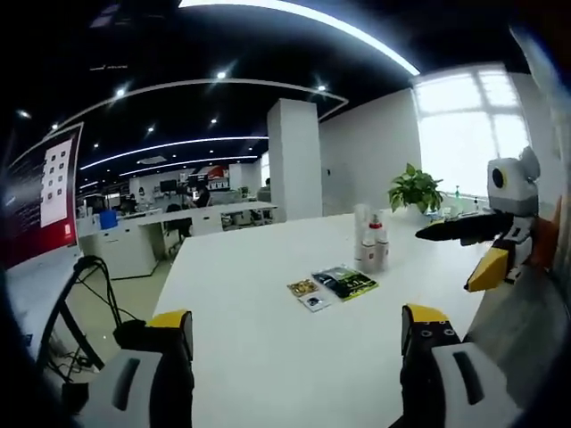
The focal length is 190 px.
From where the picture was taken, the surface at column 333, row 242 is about seventy-six centimetres away.
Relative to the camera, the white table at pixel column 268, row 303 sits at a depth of thirty-seven centimetres.
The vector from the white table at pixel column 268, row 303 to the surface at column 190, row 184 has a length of four hundred eighty-seven centimetres.
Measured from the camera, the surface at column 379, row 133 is two hundred fifty centimetres away.
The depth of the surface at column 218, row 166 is five hundred seventeen centimetres.
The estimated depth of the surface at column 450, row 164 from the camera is one hundred sixty-three centimetres.
